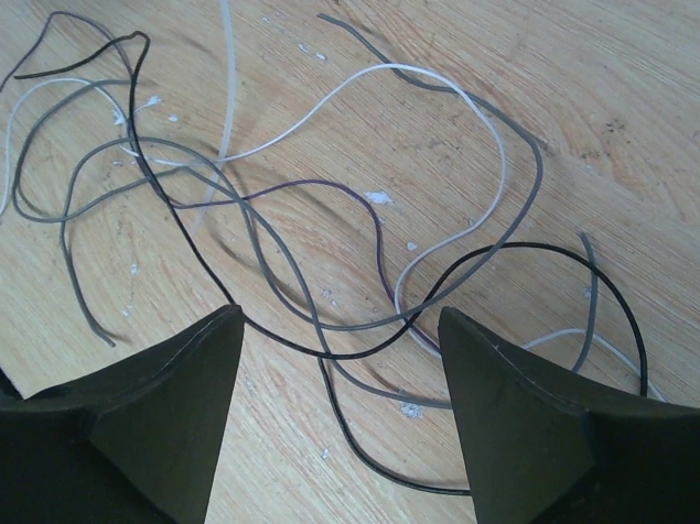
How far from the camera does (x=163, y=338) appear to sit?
0.877 feet

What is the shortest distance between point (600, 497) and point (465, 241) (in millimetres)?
180

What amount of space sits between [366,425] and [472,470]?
121 mm

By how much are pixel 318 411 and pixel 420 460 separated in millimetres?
59

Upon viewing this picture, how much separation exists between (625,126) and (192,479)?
251 mm

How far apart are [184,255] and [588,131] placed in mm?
245

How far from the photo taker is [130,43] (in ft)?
1.058

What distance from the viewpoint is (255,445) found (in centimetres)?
24.0

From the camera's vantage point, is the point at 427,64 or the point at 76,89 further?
the point at 76,89

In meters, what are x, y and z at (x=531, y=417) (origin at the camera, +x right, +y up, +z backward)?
(0.033, -0.029, -0.078)

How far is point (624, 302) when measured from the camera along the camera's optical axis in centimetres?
20.5

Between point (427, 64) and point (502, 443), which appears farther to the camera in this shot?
point (427, 64)

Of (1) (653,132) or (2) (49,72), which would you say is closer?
(1) (653,132)

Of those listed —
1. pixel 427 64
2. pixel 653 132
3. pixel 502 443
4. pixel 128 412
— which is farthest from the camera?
pixel 427 64

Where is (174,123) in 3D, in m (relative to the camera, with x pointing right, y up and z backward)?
(-0.121, 0.095, -0.298)

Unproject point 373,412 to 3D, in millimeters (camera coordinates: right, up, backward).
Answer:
(12, -79, -227)

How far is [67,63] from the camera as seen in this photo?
334 mm

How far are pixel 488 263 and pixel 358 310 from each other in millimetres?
74

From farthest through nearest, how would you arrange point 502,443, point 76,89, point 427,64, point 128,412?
1. point 76,89
2. point 427,64
3. point 502,443
4. point 128,412

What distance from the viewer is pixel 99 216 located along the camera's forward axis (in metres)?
0.298

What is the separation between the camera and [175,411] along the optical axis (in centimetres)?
9.0

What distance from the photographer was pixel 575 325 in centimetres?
21.2

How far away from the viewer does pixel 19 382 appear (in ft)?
0.945
